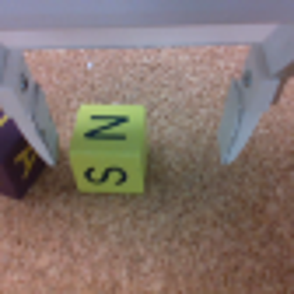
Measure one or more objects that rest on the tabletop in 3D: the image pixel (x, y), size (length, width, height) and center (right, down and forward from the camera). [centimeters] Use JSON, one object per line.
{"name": "yellow-green letter cube", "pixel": [110, 141], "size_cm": [3.5, 3.5, 3.4], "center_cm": [-1.8, 0.2, 19.5]}

